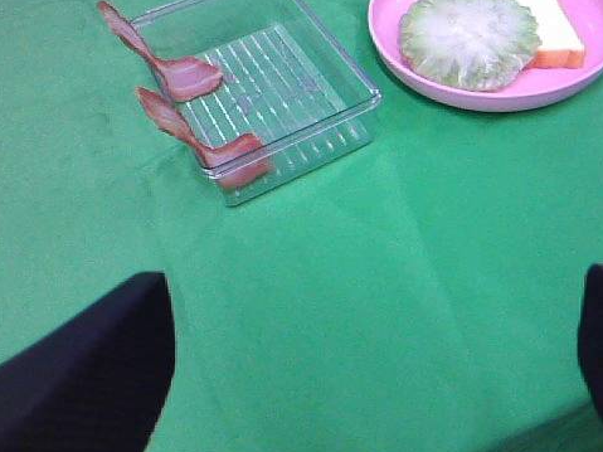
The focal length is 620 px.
Need to know: does aligning with the bacon strip at <190, 78> require a leftward move of the jaws?
=> yes
How far does the hand need to go straight ahead to be even with the bacon strip at <190, 78> in centimeters? Tell me briefly.
=> 40.5 cm forward.
